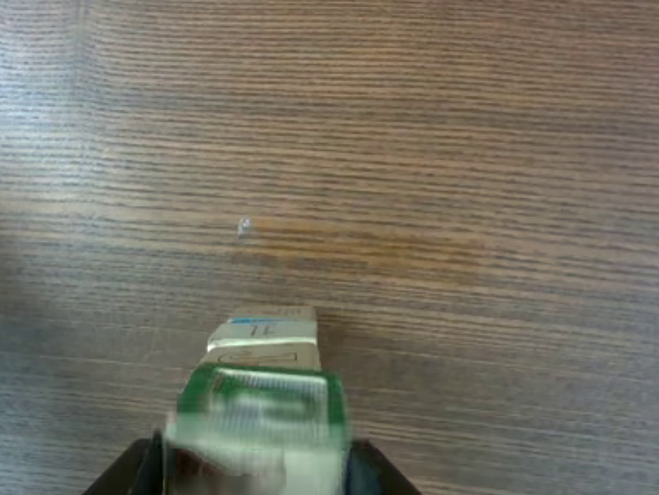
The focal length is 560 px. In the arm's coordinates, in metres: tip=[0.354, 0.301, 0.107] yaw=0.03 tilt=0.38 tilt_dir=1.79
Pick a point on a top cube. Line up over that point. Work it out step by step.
Top cube: at (256, 427)
Going straight down, the gripper lands at: (252, 466)
Offset right in the picture: about 0.000 m
Offset up in the picture: about 0.008 m
Picture right, in the arm's axes = (cos(yaw), sin(yaw)) = (cos(0.03), sin(0.03)) = (1.000, 0.030)
Picture up, in the arm's axes = (-sin(yaw), cos(yaw)) = (-0.030, 1.000)
Move = offset right * picture right + offset up * picture up = 0.000 * (1.000, 0.030) + 0.008 * (-0.030, 1.000) = (0.000, 0.008) m
New position = tip + move = (0.354, 0.301) + (0.000, 0.008) = (0.354, 0.309) m
Distance to move = sqrt(0.000^2 + 0.008^2) = 0.008 m
Already lined up (within 0.02 m)? 0.008 < 0.02, so yes
